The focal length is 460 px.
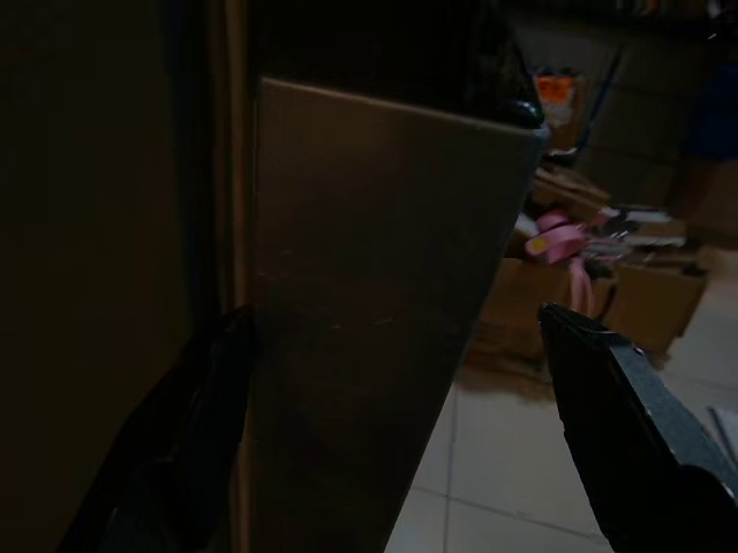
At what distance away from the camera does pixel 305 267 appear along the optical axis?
9.6 cm

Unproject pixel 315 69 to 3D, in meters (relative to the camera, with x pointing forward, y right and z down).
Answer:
(0.079, -0.009, -0.036)

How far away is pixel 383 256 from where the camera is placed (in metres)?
0.093

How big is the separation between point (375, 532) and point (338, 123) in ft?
0.434

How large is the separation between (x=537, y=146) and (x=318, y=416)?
8.4 centimetres

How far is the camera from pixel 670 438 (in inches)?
2.54

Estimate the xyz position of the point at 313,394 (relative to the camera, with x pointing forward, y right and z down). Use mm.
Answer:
(116, -14, 29)

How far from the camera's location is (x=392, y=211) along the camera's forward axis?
87mm

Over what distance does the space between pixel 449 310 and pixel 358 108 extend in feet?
0.152

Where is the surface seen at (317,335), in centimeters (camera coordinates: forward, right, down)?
(10.5, -1.2, 1.3)

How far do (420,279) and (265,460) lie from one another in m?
0.076

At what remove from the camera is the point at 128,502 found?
0.197 ft

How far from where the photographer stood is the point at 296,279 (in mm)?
97

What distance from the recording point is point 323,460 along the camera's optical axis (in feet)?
0.431

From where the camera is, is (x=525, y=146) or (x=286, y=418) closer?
(x=525, y=146)

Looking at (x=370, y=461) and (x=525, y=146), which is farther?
(x=370, y=461)

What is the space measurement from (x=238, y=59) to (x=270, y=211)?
2.9 cm

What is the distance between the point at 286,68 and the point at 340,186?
0.022 meters

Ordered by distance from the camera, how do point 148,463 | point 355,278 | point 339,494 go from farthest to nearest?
1. point 339,494
2. point 355,278
3. point 148,463

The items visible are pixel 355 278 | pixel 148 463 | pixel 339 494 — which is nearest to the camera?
pixel 148 463

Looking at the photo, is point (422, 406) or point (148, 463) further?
point (422, 406)

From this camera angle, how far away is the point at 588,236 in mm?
1014

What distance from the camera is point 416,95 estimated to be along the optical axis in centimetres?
7.7
